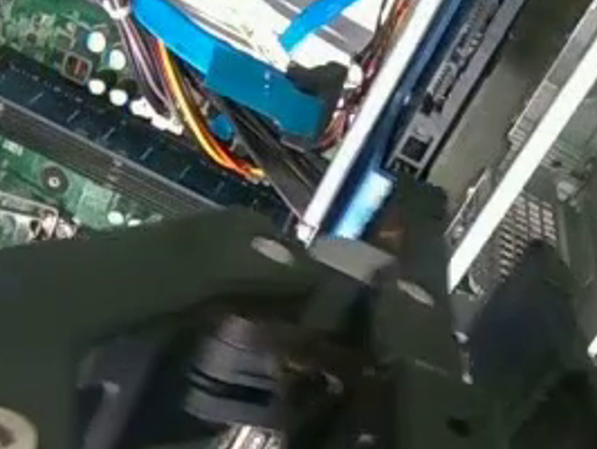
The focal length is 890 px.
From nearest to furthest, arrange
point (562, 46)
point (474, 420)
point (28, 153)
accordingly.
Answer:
point (474, 420), point (562, 46), point (28, 153)

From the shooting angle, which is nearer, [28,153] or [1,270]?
[1,270]

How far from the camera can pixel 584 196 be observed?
35.8cm

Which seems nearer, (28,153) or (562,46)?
(562,46)

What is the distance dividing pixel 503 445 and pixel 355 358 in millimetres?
25

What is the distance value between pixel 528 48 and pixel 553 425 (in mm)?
108

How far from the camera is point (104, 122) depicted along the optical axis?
36.7 cm

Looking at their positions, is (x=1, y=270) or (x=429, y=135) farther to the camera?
(x=429, y=135)

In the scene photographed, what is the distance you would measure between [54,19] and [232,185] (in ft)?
0.31

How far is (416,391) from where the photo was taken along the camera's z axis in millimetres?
93

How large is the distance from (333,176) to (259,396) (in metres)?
0.13

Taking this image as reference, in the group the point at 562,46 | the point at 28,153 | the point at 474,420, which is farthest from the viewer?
the point at 28,153

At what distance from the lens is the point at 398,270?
0.13 m

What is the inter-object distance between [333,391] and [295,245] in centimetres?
2.1

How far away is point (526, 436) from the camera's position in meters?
0.12

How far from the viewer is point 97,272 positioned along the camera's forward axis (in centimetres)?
9.8

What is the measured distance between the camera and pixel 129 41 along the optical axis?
0.31m

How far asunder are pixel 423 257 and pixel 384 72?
0.09 metres

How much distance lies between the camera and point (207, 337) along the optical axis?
105 mm

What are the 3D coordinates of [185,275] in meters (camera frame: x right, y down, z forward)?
(-0.013, 0.006, 0.104)

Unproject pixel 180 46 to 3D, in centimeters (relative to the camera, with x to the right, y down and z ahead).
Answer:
(-2.2, -3.4, 18.1)

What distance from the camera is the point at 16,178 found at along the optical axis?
1.338ft

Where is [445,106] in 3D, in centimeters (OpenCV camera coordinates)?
(3.5, -2.8, 21.1)
